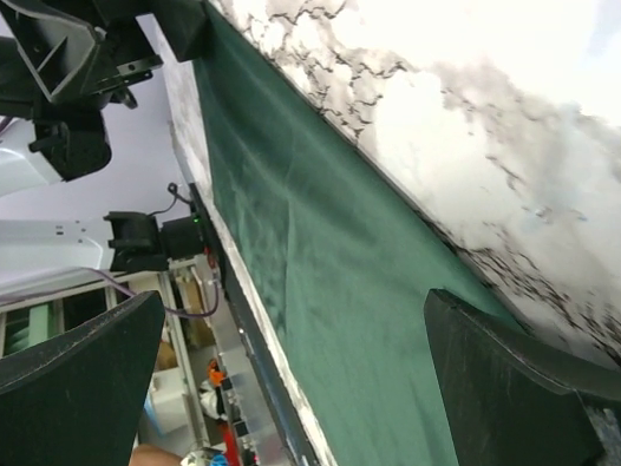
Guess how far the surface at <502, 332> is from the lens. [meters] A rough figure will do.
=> Roughly 0.10 meters.
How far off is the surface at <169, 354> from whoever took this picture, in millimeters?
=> I'd say 2590 millimeters.
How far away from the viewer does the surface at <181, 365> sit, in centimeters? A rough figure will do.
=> Approximately 250 centimeters.
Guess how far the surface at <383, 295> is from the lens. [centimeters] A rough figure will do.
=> 19 centimeters, roughly.
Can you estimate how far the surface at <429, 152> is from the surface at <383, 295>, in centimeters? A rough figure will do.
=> 7 centimeters or so.
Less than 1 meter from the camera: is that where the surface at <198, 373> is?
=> No.
